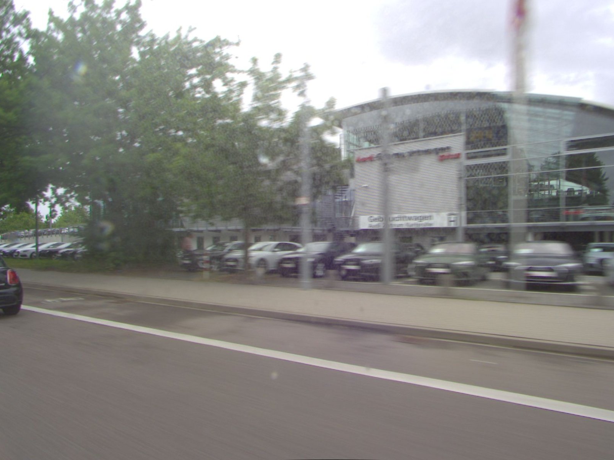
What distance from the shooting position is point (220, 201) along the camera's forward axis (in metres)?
12.7

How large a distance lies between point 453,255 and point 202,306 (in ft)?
24.6

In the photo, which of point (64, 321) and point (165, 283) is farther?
point (165, 283)

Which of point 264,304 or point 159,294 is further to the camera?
point 159,294

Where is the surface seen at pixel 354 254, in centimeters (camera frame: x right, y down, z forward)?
(169, 84, 1332)

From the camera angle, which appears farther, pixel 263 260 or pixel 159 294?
pixel 263 260

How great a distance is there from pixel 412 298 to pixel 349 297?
4.88 feet

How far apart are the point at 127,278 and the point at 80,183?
258 inches

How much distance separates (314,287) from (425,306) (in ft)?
11.8

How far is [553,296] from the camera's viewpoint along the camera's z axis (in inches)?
347

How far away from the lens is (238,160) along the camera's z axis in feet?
40.2

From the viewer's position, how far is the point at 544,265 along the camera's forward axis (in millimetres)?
9502

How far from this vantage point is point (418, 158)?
28.1 m

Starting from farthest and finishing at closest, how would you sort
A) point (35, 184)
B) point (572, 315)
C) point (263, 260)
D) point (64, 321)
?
1. point (35, 184)
2. point (263, 260)
3. point (64, 321)
4. point (572, 315)

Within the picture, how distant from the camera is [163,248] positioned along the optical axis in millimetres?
20000

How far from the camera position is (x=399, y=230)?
94.9ft

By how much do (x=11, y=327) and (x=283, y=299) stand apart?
5102 mm

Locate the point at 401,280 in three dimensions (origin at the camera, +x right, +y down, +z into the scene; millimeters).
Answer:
(3595, 1825, 14074)

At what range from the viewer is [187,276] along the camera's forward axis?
14.8 meters

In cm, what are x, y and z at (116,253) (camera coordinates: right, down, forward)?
(-890, 106, 1826)

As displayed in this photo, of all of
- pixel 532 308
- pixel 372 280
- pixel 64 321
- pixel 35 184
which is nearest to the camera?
pixel 532 308

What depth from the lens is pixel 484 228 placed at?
25.5 metres

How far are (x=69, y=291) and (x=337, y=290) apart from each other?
859cm
